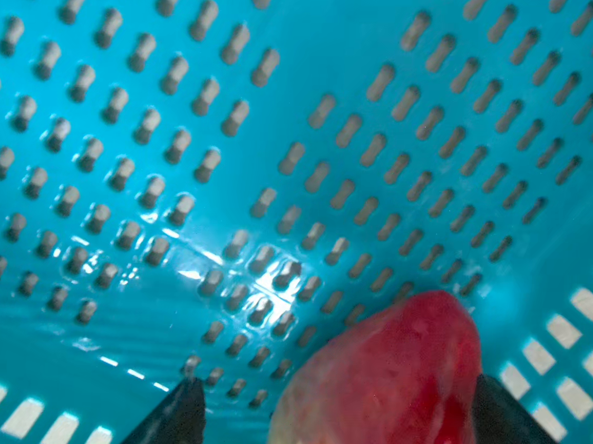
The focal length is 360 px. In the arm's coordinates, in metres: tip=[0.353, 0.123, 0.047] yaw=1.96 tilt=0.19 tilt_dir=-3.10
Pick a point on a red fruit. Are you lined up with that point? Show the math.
Red fruit: at (370, 442)
Where the gripper would land: (326, 307)
Offset right in the picture ≈ 0.010 m
Offset up in the picture ≈ -0.017 m
Picture right, in the arm's axes = (cos(yaw), sin(yaw)) = (cos(1.96), sin(1.96)) = (-0.379, 0.925)
Picture up, in the arm's axes = (-sin(yaw), cos(yaw)) = (-0.925, -0.379)
Move = offset right × picture right + offset up × picture up = 0.010 × (-0.379, 0.925) + (-0.017) × (-0.925, -0.379) = (0.012, 0.016) m
Goal = tip + move = (0.353, 0.123) + (0.012, 0.016) = (0.365, 0.139) m
Length of the move = √(0.012² + 0.016²) = 0.02000 m
Lined up (within 0.02 m)? 0.02000 ≥ 0.02, so no
